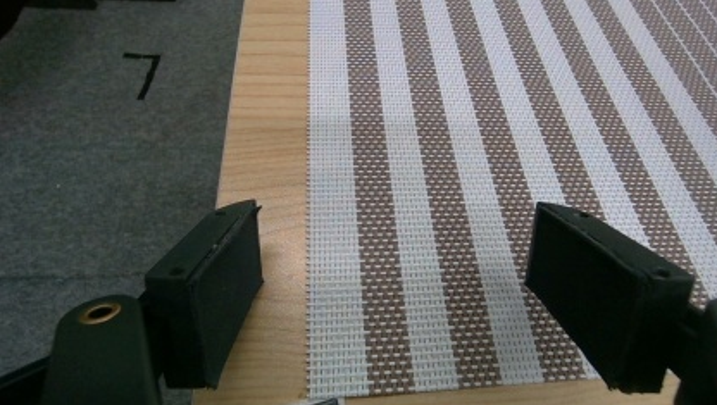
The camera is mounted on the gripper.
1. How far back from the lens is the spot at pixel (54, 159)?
approx. 86.2 cm
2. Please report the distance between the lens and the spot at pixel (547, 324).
approx. 10.1 cm
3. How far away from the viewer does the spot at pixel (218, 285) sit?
approx. 7.0 cm
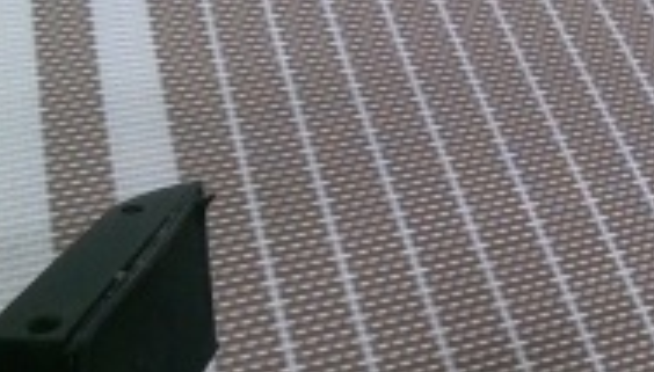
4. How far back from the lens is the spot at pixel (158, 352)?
approx. 8.1 cm
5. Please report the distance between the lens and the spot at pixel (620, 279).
approx. 13.5 cm
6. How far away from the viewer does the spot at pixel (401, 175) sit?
approx. 14.5 cm
